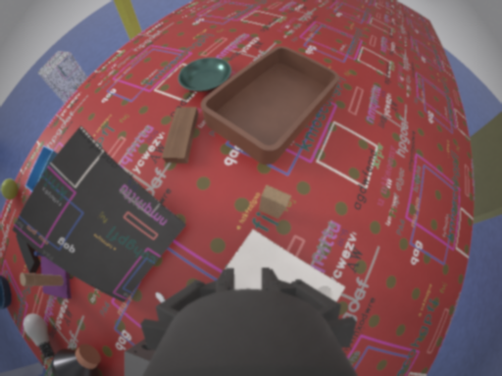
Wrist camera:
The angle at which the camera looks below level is 71 deg.
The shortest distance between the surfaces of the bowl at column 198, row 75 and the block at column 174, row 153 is 1.1 in.
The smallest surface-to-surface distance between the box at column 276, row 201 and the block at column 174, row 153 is 4.1 in.
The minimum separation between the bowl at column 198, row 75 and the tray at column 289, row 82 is 0.6 in.
